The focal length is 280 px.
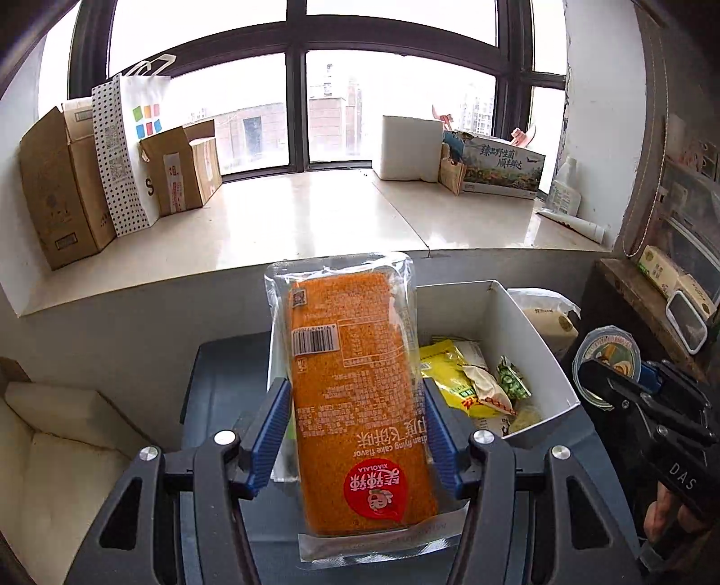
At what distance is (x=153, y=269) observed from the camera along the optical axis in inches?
13.77

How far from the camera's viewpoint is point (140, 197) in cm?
44.2

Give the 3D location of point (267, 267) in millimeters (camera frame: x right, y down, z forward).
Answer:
(-118, -59, 354)

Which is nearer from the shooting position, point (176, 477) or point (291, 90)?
point (176, 477)

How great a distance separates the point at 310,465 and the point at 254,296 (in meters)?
0.318

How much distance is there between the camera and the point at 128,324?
0.354 metres

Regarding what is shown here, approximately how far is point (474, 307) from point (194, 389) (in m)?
0.421

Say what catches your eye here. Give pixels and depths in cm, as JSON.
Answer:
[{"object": "cake pack", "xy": [356, 396], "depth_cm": 11.0}, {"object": "box", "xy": [531, 343], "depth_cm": 27.5}]

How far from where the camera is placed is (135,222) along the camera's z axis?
47.1 cm

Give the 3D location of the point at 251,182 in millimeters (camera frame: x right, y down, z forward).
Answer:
(-297, -373, 694)

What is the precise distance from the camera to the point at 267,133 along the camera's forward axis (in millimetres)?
688

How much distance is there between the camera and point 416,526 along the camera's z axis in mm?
85

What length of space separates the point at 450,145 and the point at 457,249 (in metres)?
0.400

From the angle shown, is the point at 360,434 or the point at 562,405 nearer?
the point at 360,434

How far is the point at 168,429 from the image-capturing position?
585mm

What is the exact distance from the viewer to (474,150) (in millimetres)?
559

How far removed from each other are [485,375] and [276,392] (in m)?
0.259

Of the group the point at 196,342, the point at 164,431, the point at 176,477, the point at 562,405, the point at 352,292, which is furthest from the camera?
the point at 164,431
